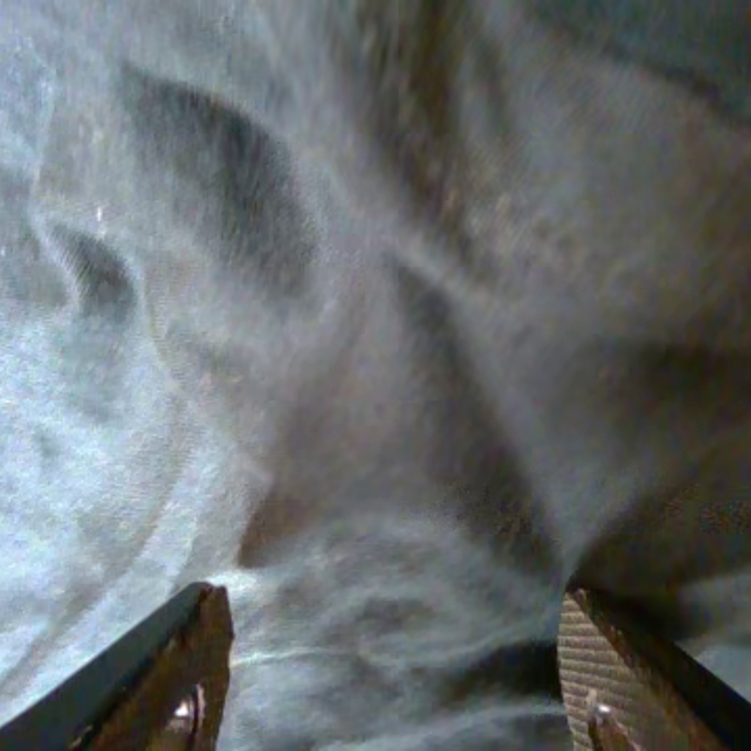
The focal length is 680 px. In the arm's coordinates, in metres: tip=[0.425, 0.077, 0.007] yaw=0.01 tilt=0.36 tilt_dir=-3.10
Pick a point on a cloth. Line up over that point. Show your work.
Cloth: pixel (391, 313)
Spot straight below the gripper: (419, 567)
Offset right in the image ≈ -0.006 m
Offset up in the image ≈ 0.040 m
Image right, in the arm's axes = (cos(yaw), sin(yaw)) = (cos(0.01), sin(0.01)) = (1.000, 0.010)
Image up, in the arm's axes = (-sin(yaw), cos(yaw)) = (-0.010, 1.000)
Move = offset right * image right + offset up * image up = -0.006 * (1.000, 0.010) + 0.040 * (-0.010, 1.000) = (-0.006, 0.040) m
Target = tip + move = (0.425, 0.077) + (-0.006, 0.040) = (0.419, 0.117) m
Distance to move = sqrt((-0.006)^2 + 0.040^2) = 0.040 m
Already lined up (within 0.02 m)? 0.040 >= 0.02, so no
